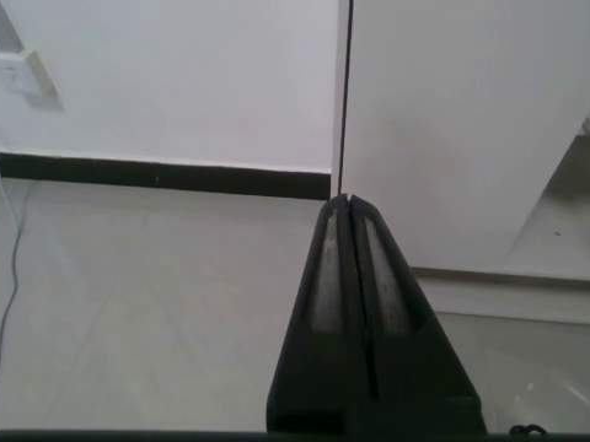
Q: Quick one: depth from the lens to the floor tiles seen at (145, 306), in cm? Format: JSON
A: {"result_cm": 65.6}
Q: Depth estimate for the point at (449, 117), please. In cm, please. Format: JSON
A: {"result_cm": 37.3}
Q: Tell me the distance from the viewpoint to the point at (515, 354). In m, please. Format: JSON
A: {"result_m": 0.583}
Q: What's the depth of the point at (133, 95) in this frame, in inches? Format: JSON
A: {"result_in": 26.8}
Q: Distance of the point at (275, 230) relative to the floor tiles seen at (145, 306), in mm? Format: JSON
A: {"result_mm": 256}
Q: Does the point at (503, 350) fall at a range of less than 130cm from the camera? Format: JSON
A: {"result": true}
